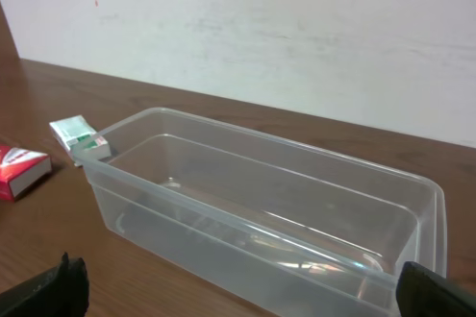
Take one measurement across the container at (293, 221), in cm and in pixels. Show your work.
Physical size ≈ 15.9 cm
Edge pixels: (235, 294), (280, 138)
Size in the image = sqrt((280 - 235)^2 + (294 - 138)^2) = 162 px
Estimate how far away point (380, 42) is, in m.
0.50
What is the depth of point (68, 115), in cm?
58.8
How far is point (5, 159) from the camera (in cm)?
38.8
